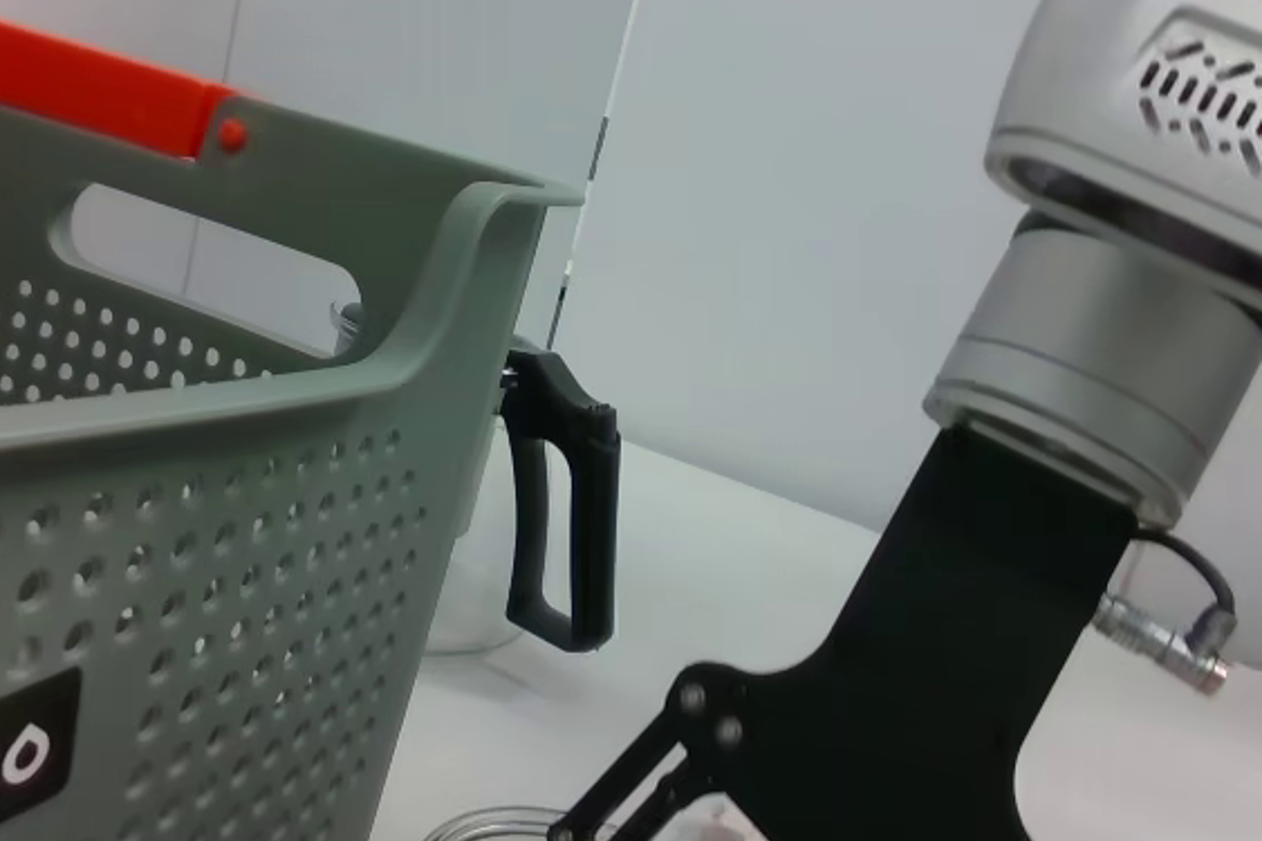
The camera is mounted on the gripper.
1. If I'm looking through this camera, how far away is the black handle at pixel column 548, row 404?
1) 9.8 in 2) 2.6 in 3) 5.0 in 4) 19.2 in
4) 19.2 in
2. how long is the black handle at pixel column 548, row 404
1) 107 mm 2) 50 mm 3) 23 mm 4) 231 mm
1) 107 mm
